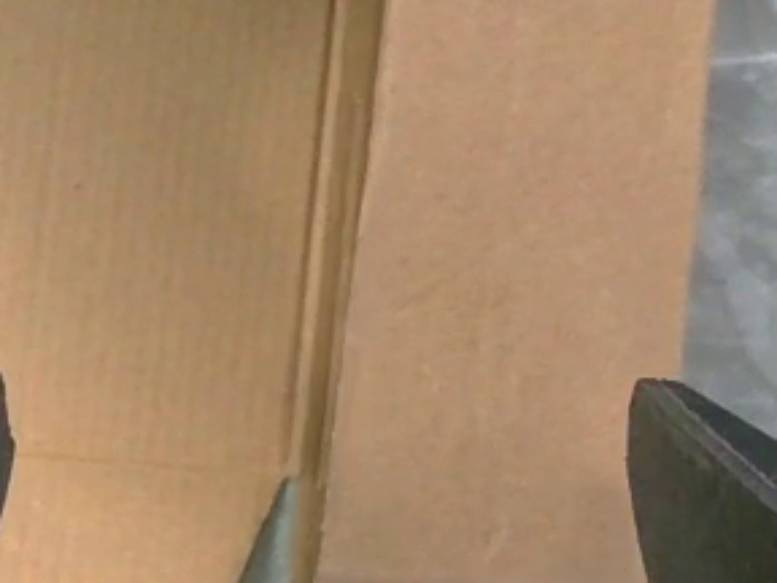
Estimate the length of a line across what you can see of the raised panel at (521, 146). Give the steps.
Real size ≈ 4.8 cm
Endpoints: (373, 128), (702, 169)
Apparent size = √((702 − 373)² + (169 − 128)²) = 332 px
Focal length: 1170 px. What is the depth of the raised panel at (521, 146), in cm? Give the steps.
Depth = focal length × real size / apparent size = 1170 × 4.8 / 332 = 16.9 cm
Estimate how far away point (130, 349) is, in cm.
24.7
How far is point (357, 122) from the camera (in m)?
0.253
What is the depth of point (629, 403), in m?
0.156
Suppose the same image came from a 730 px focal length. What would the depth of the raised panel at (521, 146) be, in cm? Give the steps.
Depth = focal length × real size / apparent size = 730 × 4.8 / 332 = 10.6 cm
